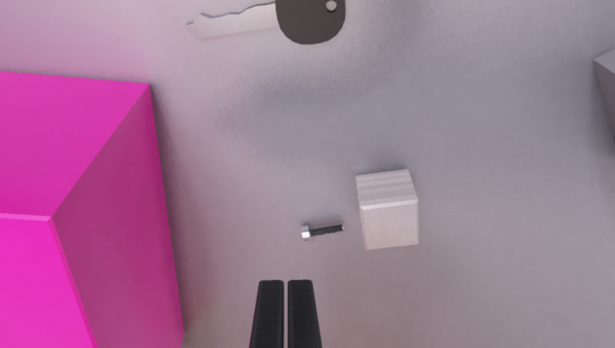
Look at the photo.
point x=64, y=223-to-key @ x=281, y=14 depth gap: 3.8 cm
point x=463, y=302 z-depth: 24.4 cm
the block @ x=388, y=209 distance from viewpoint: 17.2 cm
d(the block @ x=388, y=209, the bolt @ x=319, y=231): 4.5 cm
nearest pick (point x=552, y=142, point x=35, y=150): Point x=35, y=150
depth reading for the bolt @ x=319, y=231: 20.5 cm
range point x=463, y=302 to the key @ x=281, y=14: 18.9 cm
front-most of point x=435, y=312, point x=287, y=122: Point x=287, y=122
